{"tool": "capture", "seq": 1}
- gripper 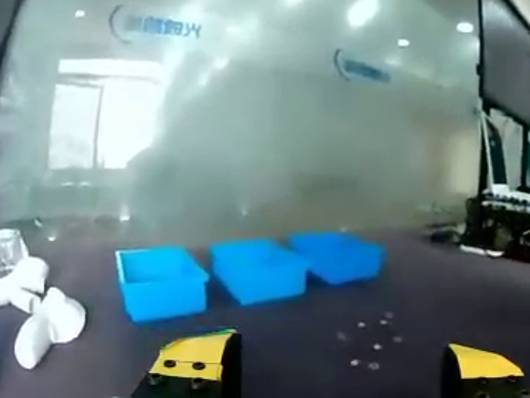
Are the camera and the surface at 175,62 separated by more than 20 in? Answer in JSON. {"result": true}
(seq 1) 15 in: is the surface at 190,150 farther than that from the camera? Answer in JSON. {"result": true}
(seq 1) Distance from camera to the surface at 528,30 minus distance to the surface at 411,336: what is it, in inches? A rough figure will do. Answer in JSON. {"result_in": 52}
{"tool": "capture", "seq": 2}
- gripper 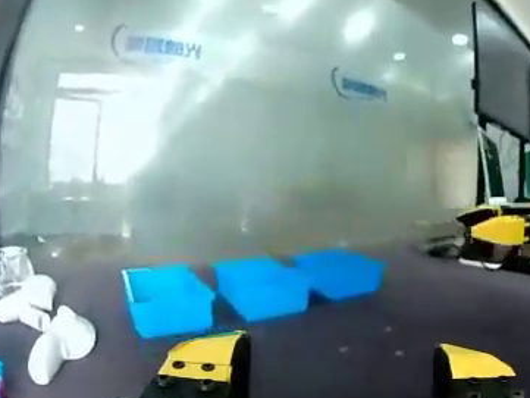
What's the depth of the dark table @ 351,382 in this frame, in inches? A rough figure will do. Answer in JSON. {"result_in": 11}
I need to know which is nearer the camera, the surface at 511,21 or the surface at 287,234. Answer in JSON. {"result": "surface at 287,234"}
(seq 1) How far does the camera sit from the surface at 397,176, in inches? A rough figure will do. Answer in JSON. {"result_in": 40}
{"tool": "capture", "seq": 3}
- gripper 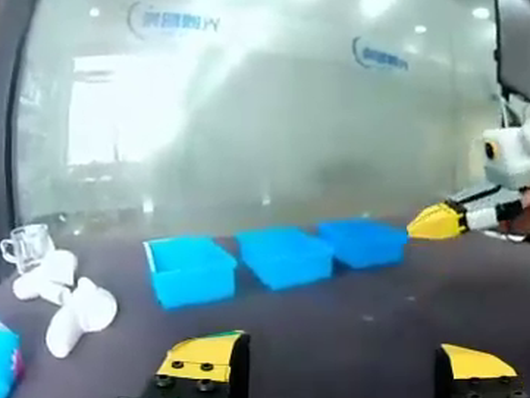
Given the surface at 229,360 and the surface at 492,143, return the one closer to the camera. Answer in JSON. {"result": "surface at 229,360"}
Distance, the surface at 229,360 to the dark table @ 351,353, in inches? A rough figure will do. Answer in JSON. {"result_in": 9}
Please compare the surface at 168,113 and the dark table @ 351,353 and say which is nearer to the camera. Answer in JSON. {"result": "dark table @ 351,353"}
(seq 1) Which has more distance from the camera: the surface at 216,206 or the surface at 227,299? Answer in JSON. {"result": "surface at 216,206"}
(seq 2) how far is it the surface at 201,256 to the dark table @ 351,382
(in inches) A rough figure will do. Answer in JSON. {"result_in": 22}
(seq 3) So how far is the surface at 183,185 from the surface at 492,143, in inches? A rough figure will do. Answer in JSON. {"result_in": 25}
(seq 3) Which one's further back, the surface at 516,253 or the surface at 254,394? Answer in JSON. {"result": "surface at 516,253"}
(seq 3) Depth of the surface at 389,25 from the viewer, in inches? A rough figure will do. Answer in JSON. {"result_in": 34}
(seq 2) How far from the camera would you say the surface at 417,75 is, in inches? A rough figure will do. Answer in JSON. {"result_in": 42}
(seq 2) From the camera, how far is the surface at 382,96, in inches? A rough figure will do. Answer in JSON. {"result_in": 39}
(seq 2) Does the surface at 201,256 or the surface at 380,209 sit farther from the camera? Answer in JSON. {"result": "surface at 380,209"}
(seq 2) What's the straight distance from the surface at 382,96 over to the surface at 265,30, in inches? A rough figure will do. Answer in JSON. {"result_in": 19}
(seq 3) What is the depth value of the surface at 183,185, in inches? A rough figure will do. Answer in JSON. {"result_in": 29}
